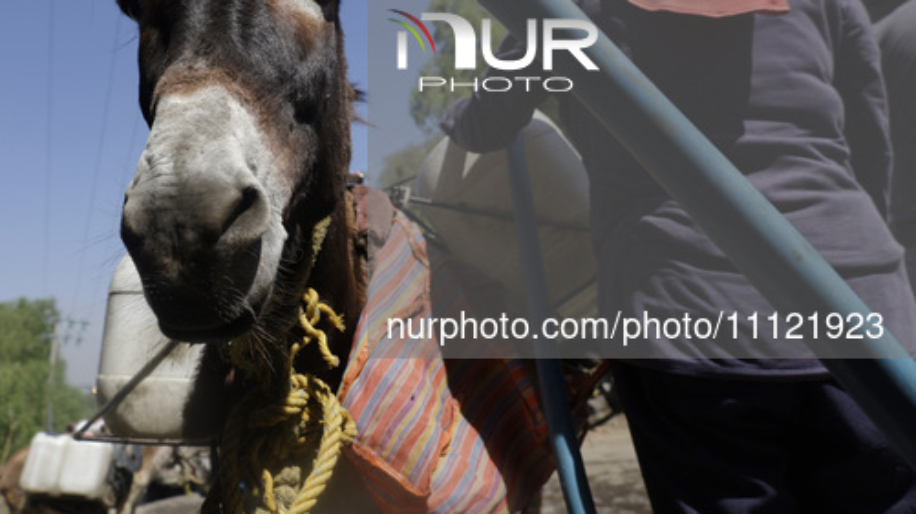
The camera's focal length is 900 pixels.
The estimated depth of the white plastic water jug at <490, 214> from the camera is 1.38 m.
The surface at <666, 64> has a depth from the camera of 0.92 m.
The surface at <693, 383> lies at roughly 0.85 m from the camera.
In this photo, of the surface at <494, 249> and the surface at <792, 273>, the one closer to the camera is the surface at <792, 273>.
